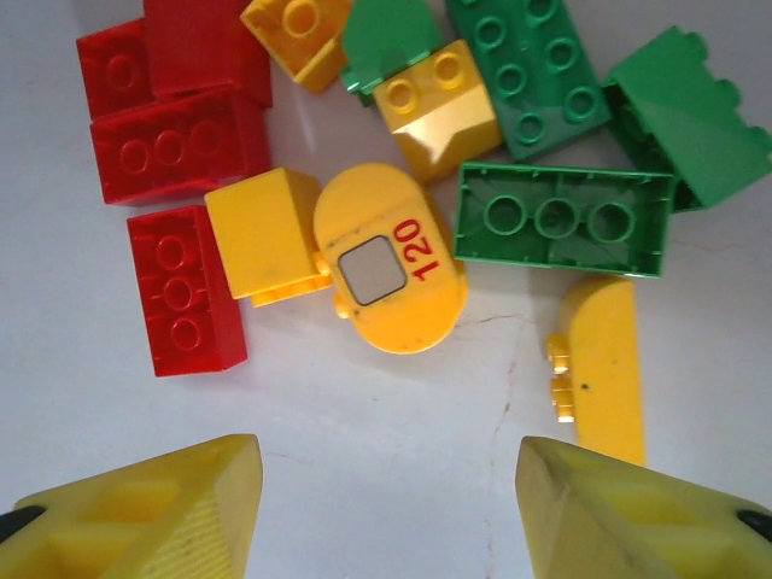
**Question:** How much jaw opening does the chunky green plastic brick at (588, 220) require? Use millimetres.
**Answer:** 31mm

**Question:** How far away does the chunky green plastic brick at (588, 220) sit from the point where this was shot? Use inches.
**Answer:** The camera is 5.8in from the chunky green plastic brick at (588, 220).

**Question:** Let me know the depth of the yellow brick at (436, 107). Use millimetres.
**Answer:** About 146mm.

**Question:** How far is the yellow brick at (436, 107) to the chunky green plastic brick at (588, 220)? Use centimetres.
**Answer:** About 5.8cm, straight-line.

